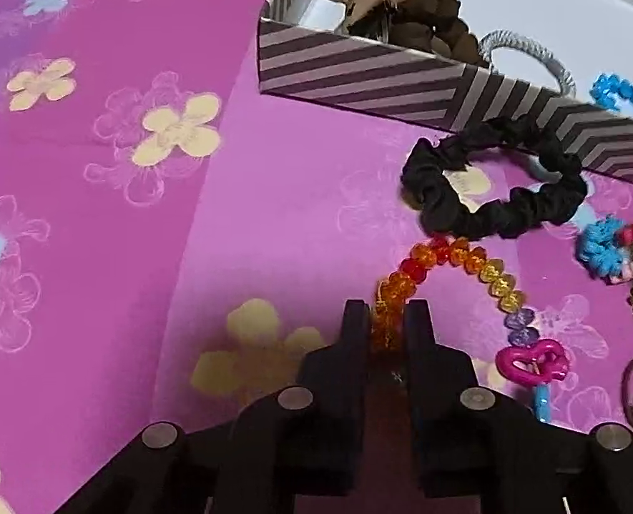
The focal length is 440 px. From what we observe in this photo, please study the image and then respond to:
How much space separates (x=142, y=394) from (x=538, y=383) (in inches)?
4.68

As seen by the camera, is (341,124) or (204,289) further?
(341,124)

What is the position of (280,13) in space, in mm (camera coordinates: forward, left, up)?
(160, 18, 98)

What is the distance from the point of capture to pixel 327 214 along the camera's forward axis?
0.493 feet

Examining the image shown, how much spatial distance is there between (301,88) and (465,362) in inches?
4.83

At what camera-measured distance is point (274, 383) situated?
0.409 ft

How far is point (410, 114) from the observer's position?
0.537 ft

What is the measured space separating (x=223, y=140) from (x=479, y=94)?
0.10 metres

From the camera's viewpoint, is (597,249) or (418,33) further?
(418,33)

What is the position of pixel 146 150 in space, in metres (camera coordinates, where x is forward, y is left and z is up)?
(0.158, 0.067, 0.039)

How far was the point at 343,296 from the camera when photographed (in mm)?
138

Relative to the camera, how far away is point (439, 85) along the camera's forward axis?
0.15 metres

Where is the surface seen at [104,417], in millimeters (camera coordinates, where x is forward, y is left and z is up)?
(116, 65, -49)

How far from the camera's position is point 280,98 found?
0.569ft

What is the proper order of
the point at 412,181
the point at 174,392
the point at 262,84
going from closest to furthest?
the point at 174,392
the point at 412,181
the point at 262,84

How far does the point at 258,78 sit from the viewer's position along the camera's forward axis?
0.17 meters

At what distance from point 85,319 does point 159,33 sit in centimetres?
14.4

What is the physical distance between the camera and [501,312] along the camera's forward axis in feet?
0.45

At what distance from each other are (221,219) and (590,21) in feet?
0.91

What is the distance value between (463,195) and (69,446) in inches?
6.35

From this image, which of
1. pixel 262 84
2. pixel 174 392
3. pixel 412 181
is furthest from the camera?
pixel 262 84

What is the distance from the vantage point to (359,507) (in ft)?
0.36
